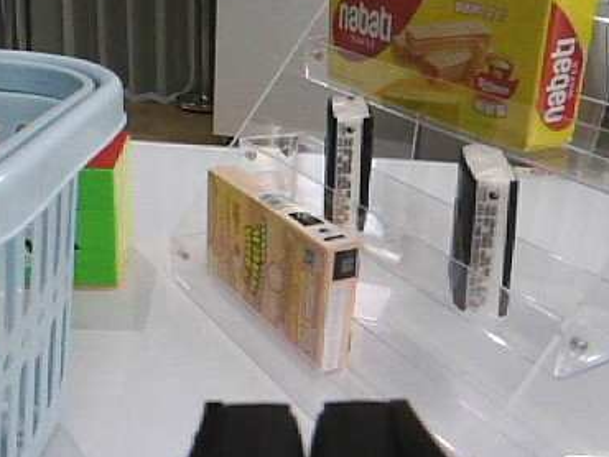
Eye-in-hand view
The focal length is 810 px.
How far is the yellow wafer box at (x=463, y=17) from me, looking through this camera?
463 mm or so.
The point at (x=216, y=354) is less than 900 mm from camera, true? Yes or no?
yes
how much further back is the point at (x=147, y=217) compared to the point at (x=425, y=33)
Estimated 212 mm.
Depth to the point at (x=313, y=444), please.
Around 104 mm.
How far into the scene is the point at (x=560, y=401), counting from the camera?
The point at (x=560, y=401) sits about 488 mm away.
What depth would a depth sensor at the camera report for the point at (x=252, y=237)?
I'd say 526 mm.
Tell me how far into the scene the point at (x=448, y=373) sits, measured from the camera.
Roughly 505 mm from the viewpoint.
